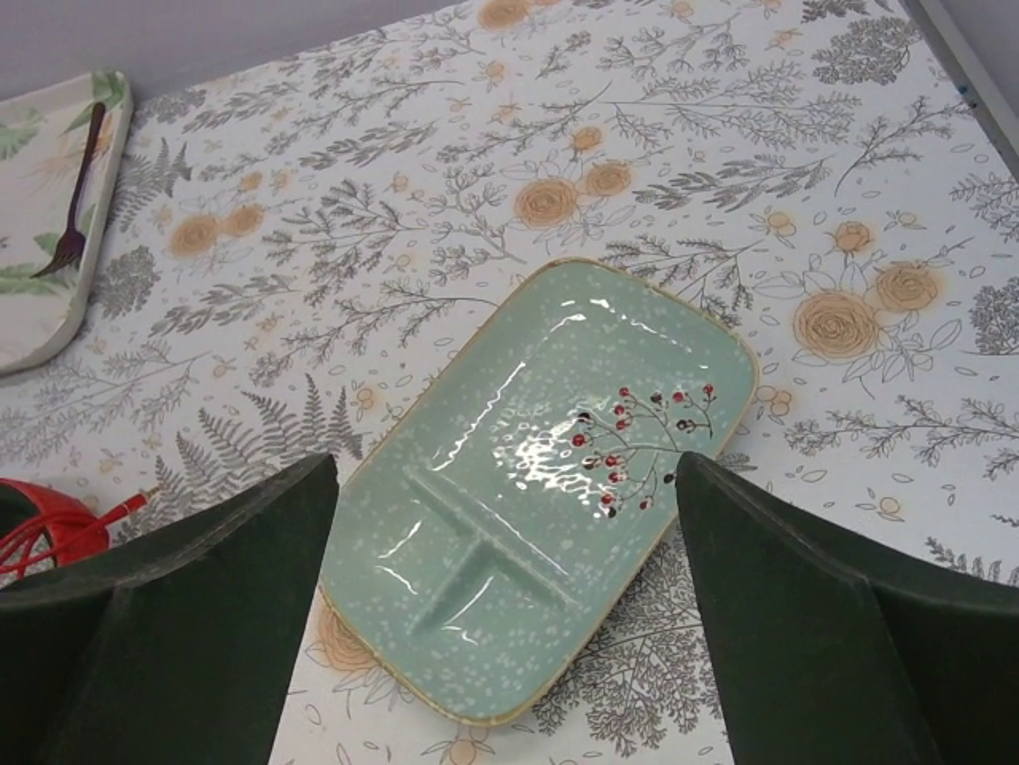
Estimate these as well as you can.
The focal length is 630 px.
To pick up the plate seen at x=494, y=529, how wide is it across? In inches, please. 5.3 inches
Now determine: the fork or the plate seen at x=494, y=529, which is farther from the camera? the fork
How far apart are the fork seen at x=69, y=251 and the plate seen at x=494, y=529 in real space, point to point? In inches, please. 16.1 inches
